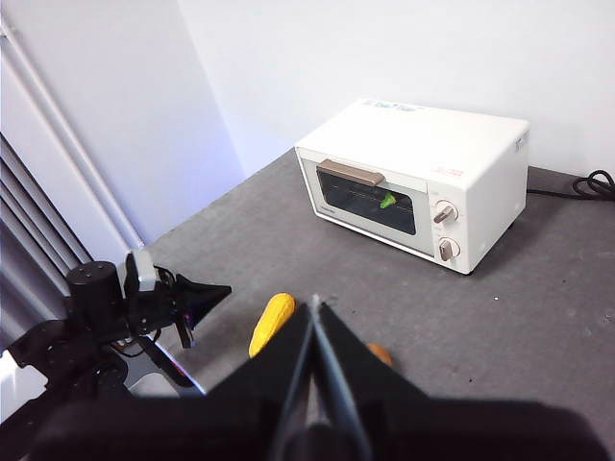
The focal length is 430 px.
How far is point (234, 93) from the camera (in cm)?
151.8
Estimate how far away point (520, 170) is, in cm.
72.5
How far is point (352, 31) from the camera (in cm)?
100.5
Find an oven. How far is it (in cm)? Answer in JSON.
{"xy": [423, 145], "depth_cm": 71.2}
